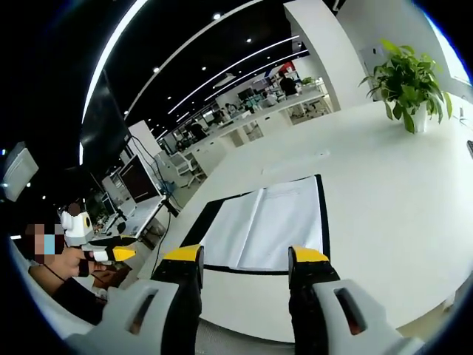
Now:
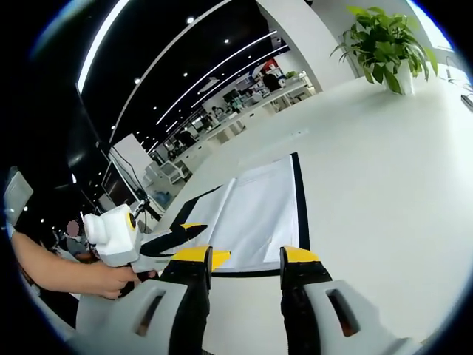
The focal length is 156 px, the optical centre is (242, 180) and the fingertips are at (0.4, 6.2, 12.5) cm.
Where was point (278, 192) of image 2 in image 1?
[307, 209]
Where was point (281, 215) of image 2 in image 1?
[311, 228]
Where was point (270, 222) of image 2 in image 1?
[302, 233]
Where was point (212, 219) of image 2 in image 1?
[245, 224]
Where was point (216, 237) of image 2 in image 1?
[251, 241]
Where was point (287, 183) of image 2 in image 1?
[313, 201]
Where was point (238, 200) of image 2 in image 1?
[270, 211]
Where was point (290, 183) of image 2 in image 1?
[315, 201]
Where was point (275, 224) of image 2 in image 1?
[306, 235]
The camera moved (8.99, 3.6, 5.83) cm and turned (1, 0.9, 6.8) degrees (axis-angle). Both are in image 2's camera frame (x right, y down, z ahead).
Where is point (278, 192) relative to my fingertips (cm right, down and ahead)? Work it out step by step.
In image 1: (307, 209)
Lens distortion: too large to triangulate
Depth ≈ 30.5 cm
Right of the camera ≈ 7.2 cm
Down from the camera ≈ 2.3 cm
Offset = (right, down, depth) - fingertips = (7.2, 2.3, 30.5) - (0.4, 6.2, 12.5) = (6.8, -3.9, 18.0) cm
Would closing now pinch that exact spot? no
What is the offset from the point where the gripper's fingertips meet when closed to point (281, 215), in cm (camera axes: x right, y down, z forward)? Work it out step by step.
In image 1: (311, 228)
Lens distortion: too large to triangulate
Depth ≈ 24.6 cm
Right of the camera ≈ 6.4 cm
Down from the camera ≈ 5.7 cm
Offset = (right, down, depth) - fingertips = (6.4, 5.7, 24.6) - (0.4, 6.2, 12.5) = (6.0, -0.5, 12.1) cm
Would closing now pinch that exact spot? no
